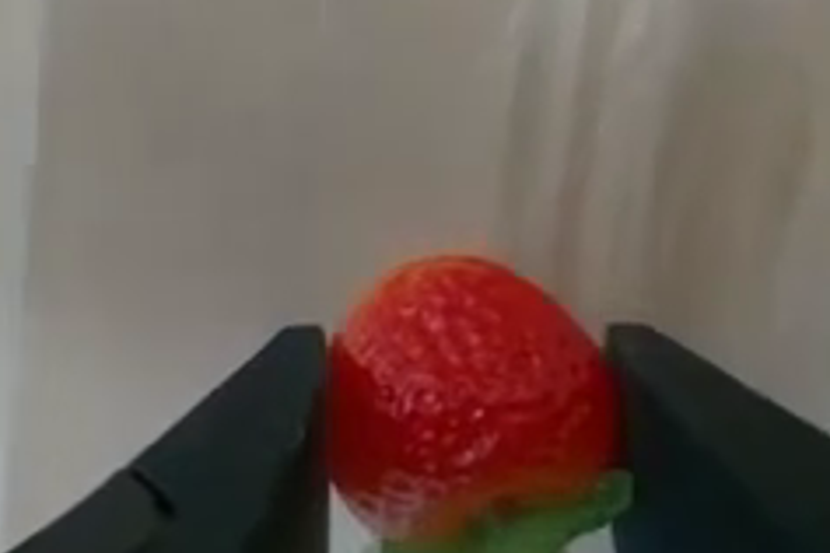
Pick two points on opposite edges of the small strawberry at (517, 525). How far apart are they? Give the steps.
Physical size ≈ 2.1 cm
Opposite edges: (380, 538), (617, 516)
Apparent size = √((617 - 380)² + (538 - 516)²) = 238 px
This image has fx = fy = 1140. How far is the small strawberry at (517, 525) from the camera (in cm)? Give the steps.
Distance = focal length · physical size / apparent size = 1140 · 2.1 / 238 = 10.1 cm
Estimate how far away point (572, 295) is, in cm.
11.5
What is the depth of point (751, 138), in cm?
11.2
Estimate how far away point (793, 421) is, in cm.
8.4
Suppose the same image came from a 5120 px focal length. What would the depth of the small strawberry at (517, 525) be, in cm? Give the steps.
Distance = focal length · physical size / apparent size = 5120 · 2.1 / 238 = 45.2 cm
